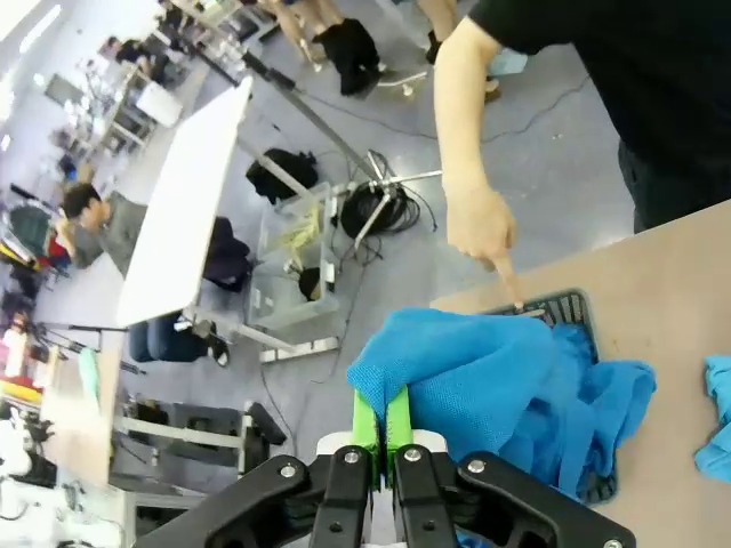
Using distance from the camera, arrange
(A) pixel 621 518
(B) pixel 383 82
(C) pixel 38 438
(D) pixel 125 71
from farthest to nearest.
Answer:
(D) pixel 125 71
(B) pixel 383 82
(C) pixel 38 438
(A) pixel 621 518

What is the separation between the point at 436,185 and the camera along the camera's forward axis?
2.025m

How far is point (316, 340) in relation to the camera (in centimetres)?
206.9

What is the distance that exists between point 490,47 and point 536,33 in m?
0.065

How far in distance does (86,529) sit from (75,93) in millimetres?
6497

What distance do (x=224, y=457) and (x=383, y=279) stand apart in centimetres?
127.1

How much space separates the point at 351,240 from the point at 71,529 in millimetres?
2125

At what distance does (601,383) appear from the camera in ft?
1.464

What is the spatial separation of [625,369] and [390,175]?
6.367 ft

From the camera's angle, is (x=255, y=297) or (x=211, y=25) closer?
(x=255, y=297)

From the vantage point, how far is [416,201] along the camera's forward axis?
206.2cm

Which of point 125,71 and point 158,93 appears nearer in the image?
point 158,93

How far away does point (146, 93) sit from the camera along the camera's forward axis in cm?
477.7

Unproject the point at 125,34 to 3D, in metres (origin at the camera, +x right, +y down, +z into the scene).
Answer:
(-3.919, -3.914, 5.141)

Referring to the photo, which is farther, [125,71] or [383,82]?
[125,71]

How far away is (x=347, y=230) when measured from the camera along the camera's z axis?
2237 mm

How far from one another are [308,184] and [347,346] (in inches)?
43.68

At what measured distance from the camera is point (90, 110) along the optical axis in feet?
17.532

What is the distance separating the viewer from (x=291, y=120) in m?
3.112

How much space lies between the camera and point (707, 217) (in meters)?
0.538

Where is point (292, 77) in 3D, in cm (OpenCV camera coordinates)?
(-65.0, -177.2, 340.0)

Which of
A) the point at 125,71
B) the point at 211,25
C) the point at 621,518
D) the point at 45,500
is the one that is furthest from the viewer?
the point at 125,71

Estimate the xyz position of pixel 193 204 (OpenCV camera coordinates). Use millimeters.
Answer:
(-686, -279, 1547)
